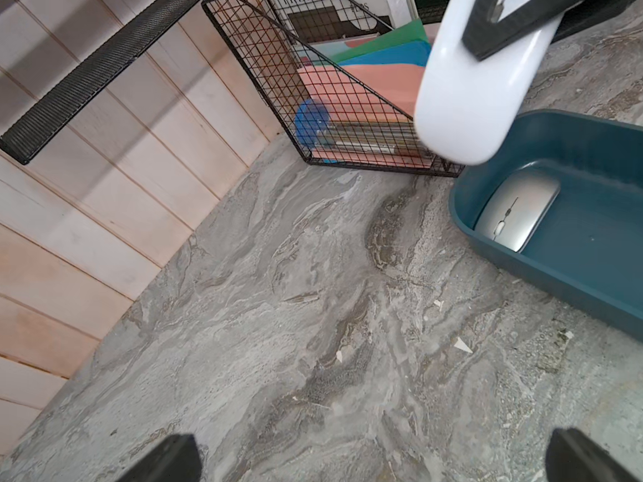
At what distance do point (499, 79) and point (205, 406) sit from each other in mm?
434

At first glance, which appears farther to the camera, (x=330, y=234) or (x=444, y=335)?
(x=330, y=234)

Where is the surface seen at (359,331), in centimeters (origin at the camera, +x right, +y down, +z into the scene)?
(4.4, 9.2, 40.6)

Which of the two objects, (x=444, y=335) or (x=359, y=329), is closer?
(x=444, y=335)

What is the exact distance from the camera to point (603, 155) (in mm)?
339

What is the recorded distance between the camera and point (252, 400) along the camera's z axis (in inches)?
16.83

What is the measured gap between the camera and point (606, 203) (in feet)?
1.108

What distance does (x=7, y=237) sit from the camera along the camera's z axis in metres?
0.534

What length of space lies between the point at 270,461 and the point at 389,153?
35.9 centimetres

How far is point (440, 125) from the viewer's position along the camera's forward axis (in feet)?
0.636

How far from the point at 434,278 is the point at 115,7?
1.730 feet

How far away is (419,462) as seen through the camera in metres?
0.314

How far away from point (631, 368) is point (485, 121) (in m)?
0.239

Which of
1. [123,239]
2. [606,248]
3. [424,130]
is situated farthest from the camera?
[123,239]

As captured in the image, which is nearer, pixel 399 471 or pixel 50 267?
pixel 399 471

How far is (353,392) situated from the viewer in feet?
1.226

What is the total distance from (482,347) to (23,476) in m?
0.590

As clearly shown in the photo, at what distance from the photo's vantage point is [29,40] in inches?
19.24

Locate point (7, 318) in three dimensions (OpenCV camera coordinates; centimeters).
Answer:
(-40.6, 9.4, 55.7)

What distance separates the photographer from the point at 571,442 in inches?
3.30

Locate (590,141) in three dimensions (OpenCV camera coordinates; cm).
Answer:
(27.2, -9.5, 34.1)

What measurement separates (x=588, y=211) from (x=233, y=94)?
0.565m

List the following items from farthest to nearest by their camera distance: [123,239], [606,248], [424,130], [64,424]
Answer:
1. [123,239]
2. [64,424]
3. [606,248]
4. [424,130]
